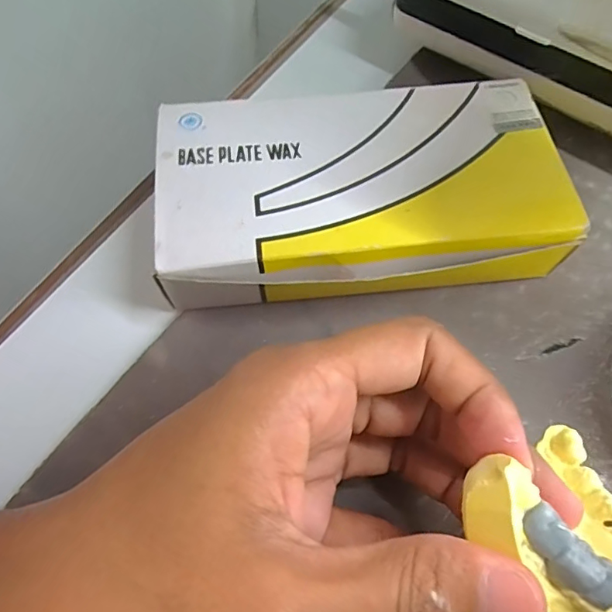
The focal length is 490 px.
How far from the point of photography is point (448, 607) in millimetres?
101

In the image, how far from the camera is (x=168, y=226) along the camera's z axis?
16.9 cm

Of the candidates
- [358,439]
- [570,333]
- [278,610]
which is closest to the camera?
[278,610]

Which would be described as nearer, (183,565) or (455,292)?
(183,565)

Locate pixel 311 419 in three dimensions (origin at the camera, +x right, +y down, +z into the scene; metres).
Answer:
(0.001, 0.027, 0.115)

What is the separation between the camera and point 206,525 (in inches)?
3.92

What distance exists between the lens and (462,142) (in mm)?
187

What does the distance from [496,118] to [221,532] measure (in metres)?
0.177

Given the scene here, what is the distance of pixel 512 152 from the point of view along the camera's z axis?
0.185 m

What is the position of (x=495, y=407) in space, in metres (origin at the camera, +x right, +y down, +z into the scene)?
(0.047, 0.025, 0.121)

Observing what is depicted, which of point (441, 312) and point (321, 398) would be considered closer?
point (321, 398)

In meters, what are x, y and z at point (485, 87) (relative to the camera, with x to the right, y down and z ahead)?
(0.073, -0.089, 0.200)

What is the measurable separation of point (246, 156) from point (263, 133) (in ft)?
0.043

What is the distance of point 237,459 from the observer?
0.348 ft

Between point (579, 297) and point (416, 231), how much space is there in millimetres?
80

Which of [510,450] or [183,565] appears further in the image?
[510,450]

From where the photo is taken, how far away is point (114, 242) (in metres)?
0.211

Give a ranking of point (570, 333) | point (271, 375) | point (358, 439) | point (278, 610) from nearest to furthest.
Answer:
1. point (278, 610)
2. point (271, 375)
3. point (358, 439)
4. point (570, 333)

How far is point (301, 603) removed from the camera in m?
0.093

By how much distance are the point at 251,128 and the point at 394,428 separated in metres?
0.125

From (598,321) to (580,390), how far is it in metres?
0.030

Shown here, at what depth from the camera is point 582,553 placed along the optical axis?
10.6 cm

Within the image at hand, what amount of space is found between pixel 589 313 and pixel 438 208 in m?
0.078
